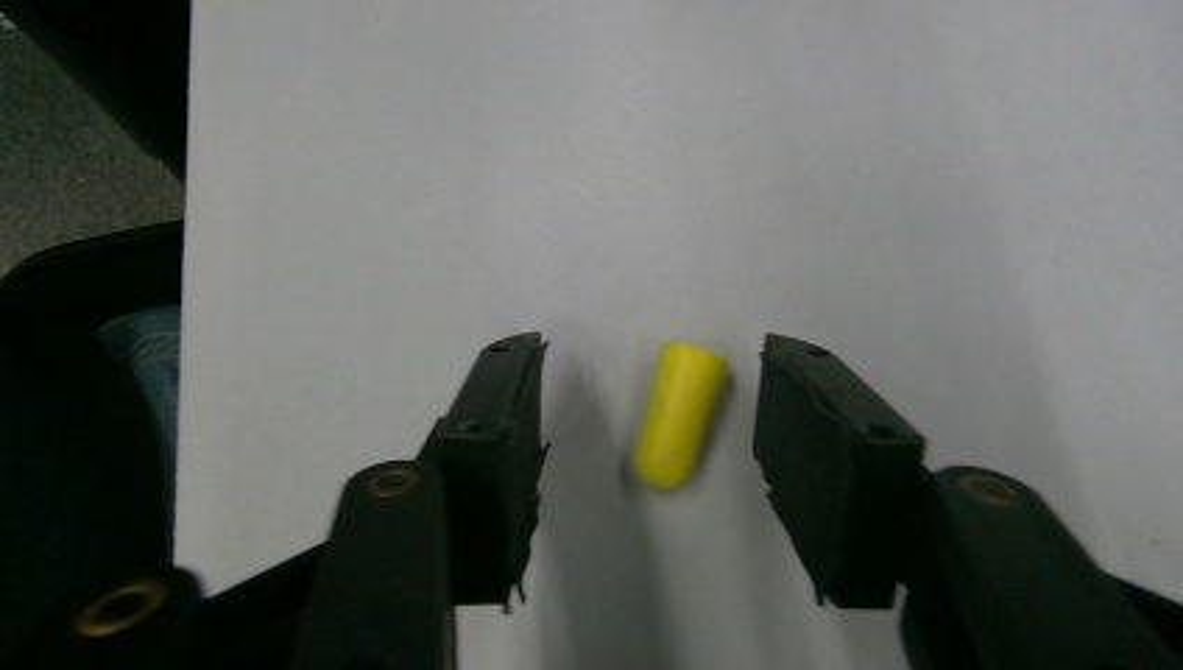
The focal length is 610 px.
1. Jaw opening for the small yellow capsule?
Approximately 10 millimeters.
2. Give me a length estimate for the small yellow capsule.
Approximately 25 millimeters.
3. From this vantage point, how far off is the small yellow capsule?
Approximately 104 millimeters.
